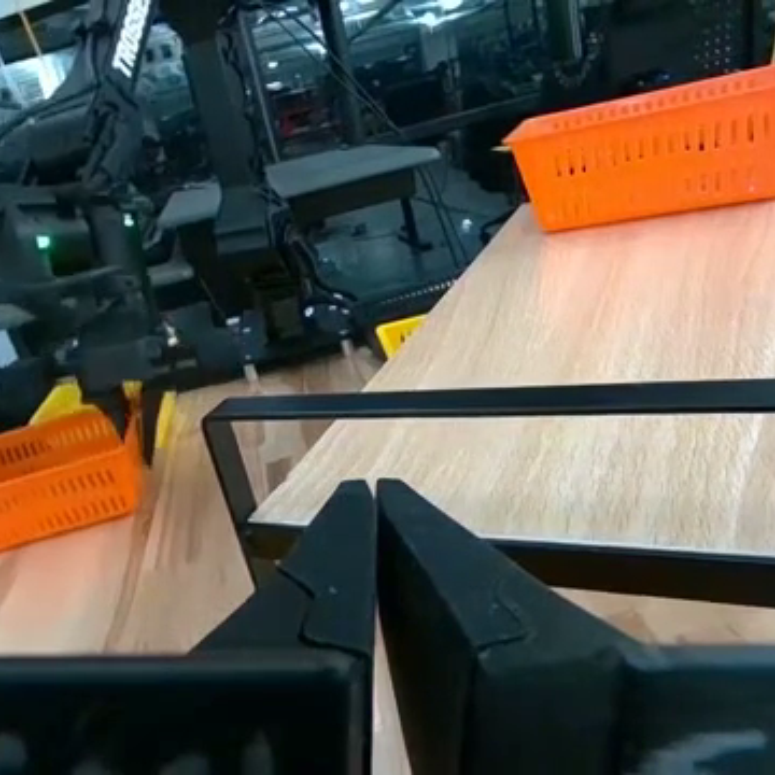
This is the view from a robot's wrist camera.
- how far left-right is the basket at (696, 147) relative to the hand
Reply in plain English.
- Seen from the wrist camera, the basket at (696, 147) is offset from the fingertips by 7.8 inches to the right.
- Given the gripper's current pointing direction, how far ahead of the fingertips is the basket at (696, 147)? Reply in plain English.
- For the fingertips to be even with the basket at (696, 147), the arm must advance 12.2 inches.
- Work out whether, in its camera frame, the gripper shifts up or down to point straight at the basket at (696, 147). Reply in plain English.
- Per the wrist feed, pointing the jaws at the basket at (696, 147) needs a move up.
